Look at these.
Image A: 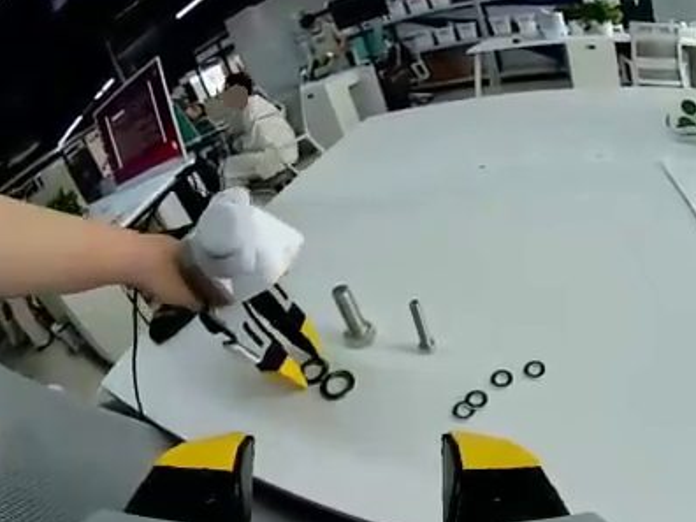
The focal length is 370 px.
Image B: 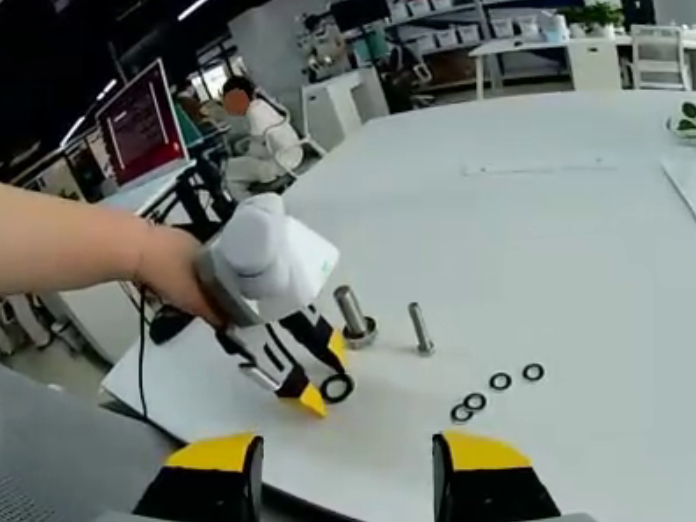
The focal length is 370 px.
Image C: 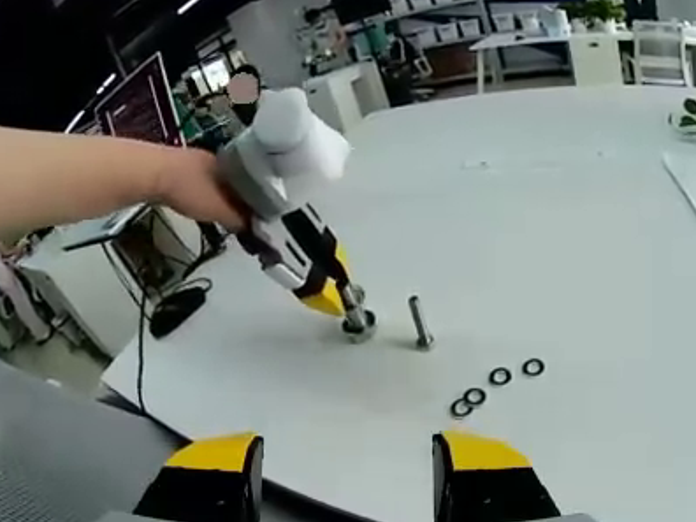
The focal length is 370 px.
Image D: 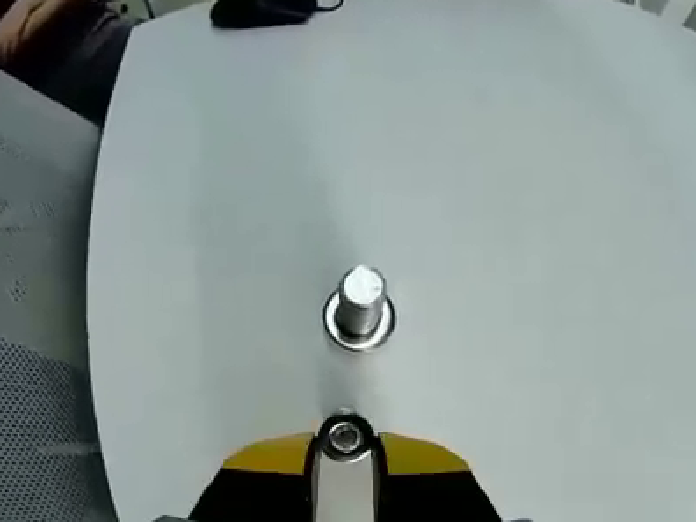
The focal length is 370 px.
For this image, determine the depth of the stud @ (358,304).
~14.2 centimeters
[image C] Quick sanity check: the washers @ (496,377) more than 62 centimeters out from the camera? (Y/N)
N
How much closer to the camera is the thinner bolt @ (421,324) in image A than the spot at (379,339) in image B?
5.8 centimeters
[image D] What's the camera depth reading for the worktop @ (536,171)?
~24.8 centimeters
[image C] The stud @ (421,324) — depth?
~32.8 centimeters
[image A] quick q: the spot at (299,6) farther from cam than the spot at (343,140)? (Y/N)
Y
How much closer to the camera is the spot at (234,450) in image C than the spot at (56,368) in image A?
205.7 centimeters
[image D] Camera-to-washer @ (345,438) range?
~12.2 centimeters
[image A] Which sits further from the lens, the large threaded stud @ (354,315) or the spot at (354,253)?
The spot at (354,253)
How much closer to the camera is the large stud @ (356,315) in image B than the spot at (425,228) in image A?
16.0 centimeters
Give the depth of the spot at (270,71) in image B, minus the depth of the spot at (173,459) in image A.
482.9 centimeters
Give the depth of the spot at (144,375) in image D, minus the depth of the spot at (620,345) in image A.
-6.4 centimeters
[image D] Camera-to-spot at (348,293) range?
~14.3 centimeters
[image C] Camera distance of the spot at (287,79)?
~486.0 centimeters
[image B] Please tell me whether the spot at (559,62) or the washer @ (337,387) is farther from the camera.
The spot at (559,62)
